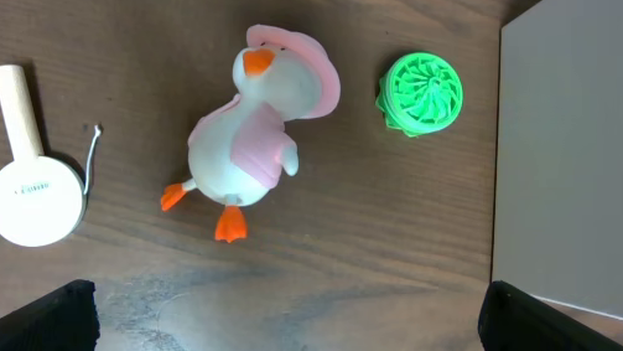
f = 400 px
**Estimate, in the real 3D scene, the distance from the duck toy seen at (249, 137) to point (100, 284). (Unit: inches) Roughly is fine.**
5in

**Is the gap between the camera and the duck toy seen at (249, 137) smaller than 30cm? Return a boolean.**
True

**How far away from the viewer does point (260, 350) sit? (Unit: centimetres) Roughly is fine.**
I'd say 24cm.

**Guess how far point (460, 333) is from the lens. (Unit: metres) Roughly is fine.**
Looks like 0.27m.

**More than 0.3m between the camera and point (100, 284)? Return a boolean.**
False

